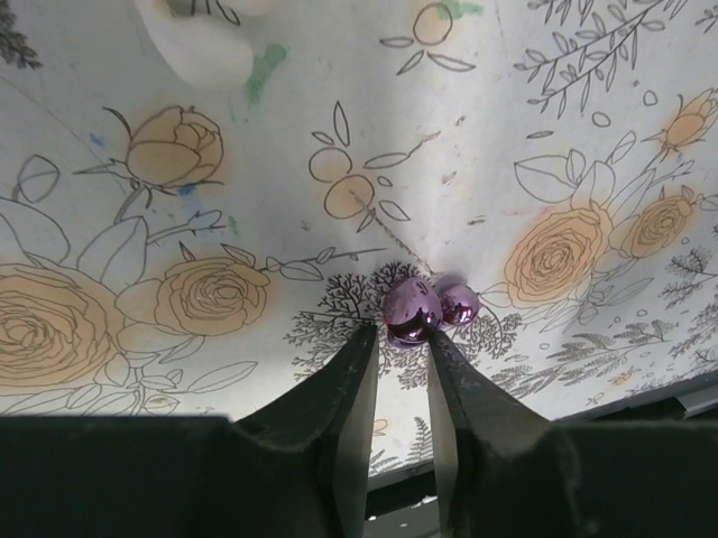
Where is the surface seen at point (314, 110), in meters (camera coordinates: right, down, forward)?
(-0.009, -0.033, 0.102)

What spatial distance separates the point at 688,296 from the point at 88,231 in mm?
219

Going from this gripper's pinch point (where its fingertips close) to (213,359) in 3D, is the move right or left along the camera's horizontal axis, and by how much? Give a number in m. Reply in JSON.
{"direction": "left", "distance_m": 0.053}

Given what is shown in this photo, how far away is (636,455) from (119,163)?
10.0 cm

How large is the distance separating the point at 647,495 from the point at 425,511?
0.805 ft

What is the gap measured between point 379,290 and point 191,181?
0.195ft

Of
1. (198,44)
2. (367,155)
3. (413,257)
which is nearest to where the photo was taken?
(198,44)

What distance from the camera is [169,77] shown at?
0.09m

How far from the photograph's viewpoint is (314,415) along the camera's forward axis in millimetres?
79

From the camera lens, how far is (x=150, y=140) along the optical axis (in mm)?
97

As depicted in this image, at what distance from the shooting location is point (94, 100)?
0.09 metres

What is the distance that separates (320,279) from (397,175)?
35 mm

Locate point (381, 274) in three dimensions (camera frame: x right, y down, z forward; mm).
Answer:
(7, 1, 136)

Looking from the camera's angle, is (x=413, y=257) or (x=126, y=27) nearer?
(x=126, y=27)

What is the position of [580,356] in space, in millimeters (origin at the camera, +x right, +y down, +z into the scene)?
(96, 38, 199)

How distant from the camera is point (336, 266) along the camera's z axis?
130 mm

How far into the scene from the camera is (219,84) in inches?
3.69

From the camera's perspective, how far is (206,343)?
0.439 feet

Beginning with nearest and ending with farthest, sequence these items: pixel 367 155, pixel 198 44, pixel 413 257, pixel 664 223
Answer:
pixel 198 44 → pixel 367 155 → pixel 413 257 → pixel 664 223

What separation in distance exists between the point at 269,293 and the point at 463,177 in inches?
2.32

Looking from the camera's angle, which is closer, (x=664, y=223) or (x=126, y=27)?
(x=126, y=27)

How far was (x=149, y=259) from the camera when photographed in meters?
0.11

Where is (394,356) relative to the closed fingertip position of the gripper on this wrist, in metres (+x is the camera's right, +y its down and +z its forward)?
(-0.001, 0.009, 0.012)

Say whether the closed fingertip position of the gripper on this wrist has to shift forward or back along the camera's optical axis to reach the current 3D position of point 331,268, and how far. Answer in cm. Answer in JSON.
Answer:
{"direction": "back", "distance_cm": 1.9}

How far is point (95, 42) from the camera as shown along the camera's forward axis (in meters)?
0.09

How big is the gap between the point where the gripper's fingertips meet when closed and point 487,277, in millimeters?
33
